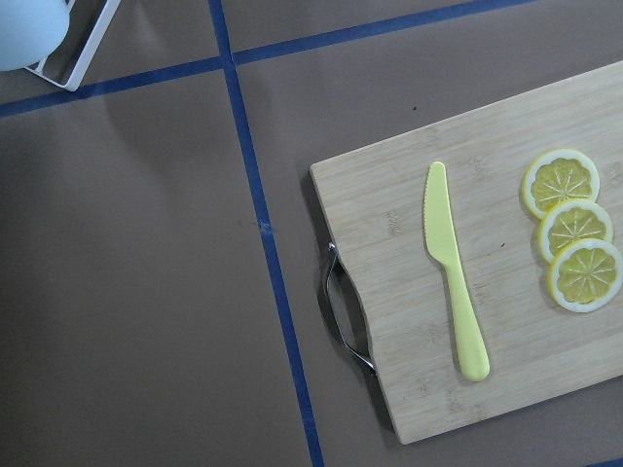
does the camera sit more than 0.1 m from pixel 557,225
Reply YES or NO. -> YES
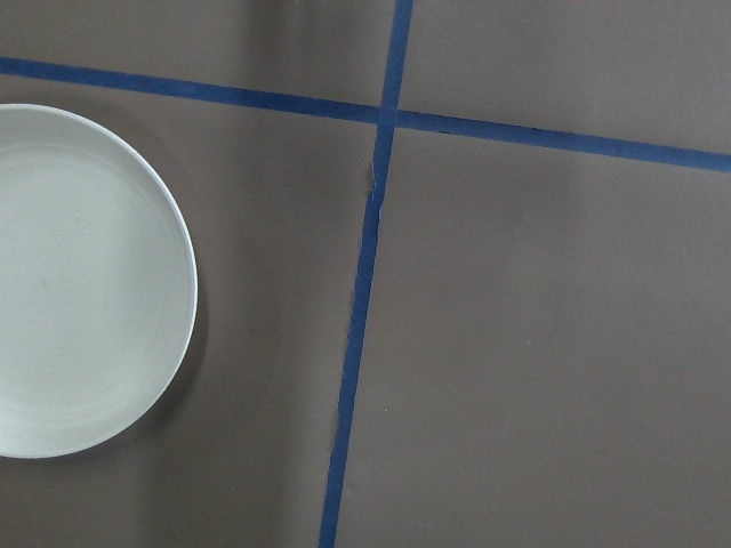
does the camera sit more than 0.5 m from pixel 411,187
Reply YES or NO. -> NO
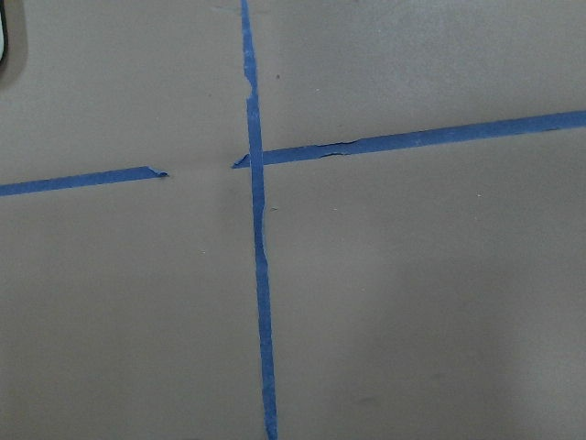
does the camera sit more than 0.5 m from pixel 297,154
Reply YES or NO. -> NO
